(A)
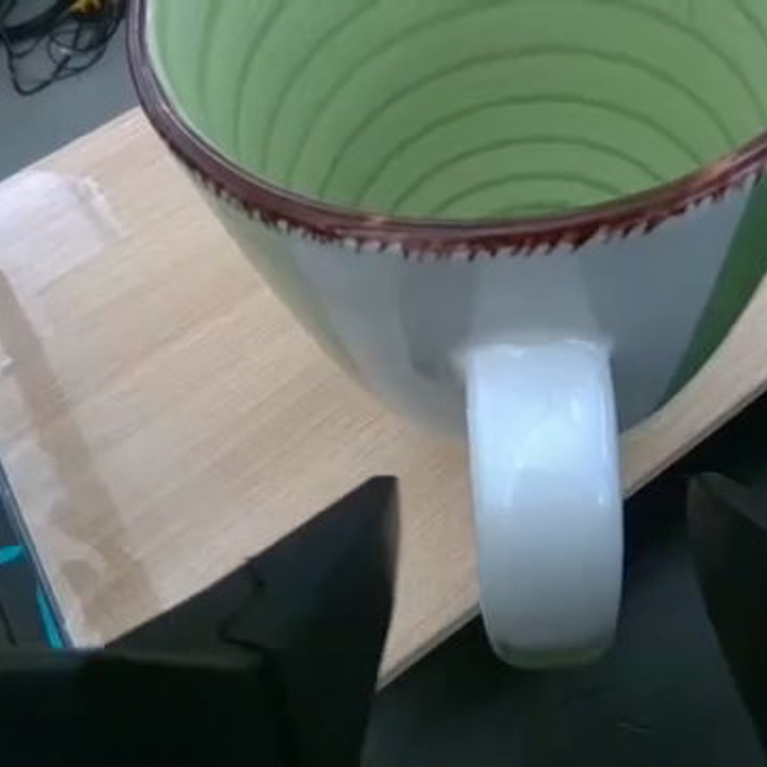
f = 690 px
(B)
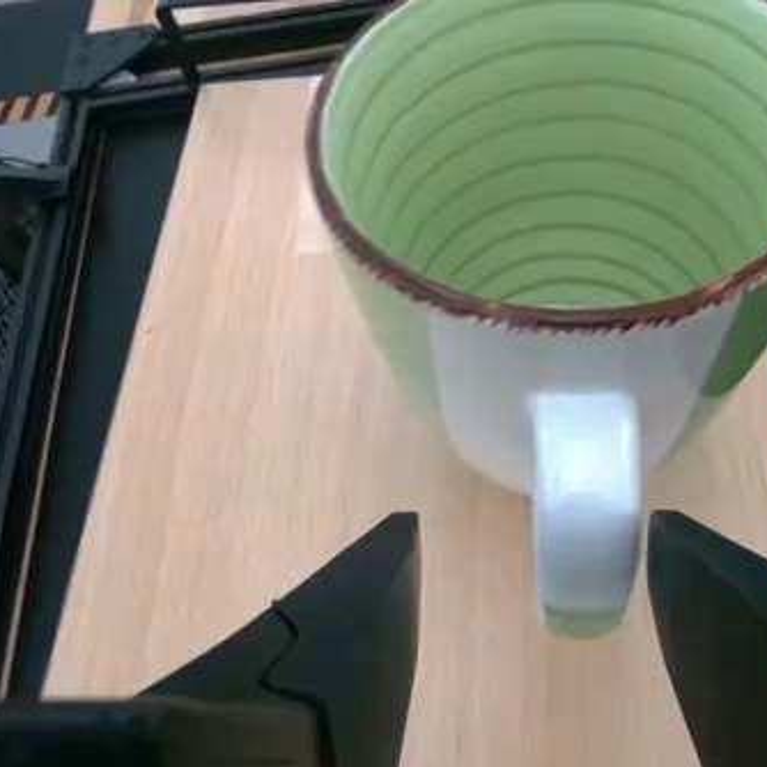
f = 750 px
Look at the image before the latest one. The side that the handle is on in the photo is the right.
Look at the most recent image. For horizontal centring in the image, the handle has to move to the left.
